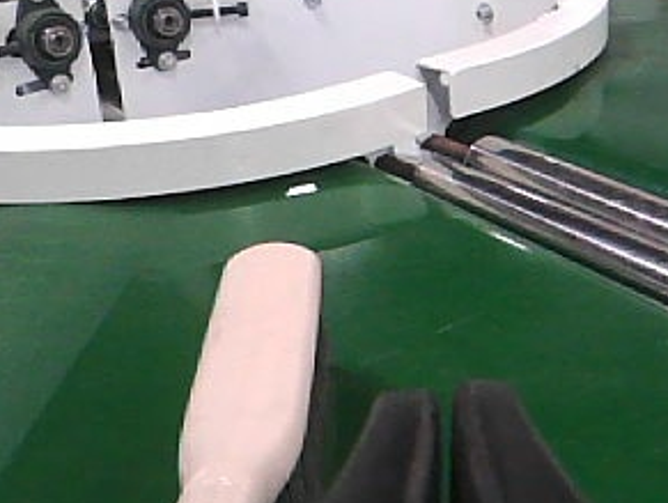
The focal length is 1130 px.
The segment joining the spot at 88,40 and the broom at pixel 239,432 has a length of 834 mm.
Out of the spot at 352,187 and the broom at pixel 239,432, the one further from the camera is the spot at 352,187.
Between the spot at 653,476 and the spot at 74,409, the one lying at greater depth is the spot at 74,409.
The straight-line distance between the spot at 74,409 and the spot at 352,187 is 237 mm.
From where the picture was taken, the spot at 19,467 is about 438 mm away.
